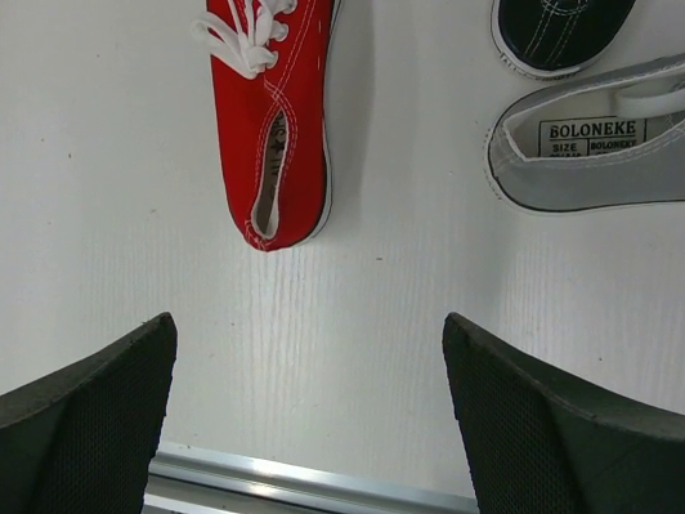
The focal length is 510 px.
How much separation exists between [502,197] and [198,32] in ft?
0.673

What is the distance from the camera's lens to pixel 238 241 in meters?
0.335

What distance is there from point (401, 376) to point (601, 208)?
0.149 metres

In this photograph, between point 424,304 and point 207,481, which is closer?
point 424,304

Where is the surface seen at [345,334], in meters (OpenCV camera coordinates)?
(0.002, 0.049, 0.322)

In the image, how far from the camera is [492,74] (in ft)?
0.950

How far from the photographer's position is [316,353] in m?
0.327

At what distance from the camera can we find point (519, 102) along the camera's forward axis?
0.252 m

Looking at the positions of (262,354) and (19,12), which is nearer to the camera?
(262,354)

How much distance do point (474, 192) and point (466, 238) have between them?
2.7 centimetres

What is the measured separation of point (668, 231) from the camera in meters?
0.275

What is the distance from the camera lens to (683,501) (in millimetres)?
57

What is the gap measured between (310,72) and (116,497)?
0.219 meters

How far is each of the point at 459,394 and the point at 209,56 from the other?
0.287 metres

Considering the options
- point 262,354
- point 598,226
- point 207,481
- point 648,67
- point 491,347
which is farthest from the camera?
point 207,481

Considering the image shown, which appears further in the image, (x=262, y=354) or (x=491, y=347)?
(x=262, y=354)

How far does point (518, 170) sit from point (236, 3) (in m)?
0.191

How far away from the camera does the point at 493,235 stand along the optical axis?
11.65 inches

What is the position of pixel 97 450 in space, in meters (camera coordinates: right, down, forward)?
(-0.046, 0.036, 0.092)

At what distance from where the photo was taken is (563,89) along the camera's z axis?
0.743 ft

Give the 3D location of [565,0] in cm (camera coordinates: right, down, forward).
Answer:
(9.0, -10.4, 20.7)

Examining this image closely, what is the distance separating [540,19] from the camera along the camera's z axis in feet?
0.722

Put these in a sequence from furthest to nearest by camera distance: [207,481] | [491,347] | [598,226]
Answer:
[207,481]
[598,226]
[491,347]
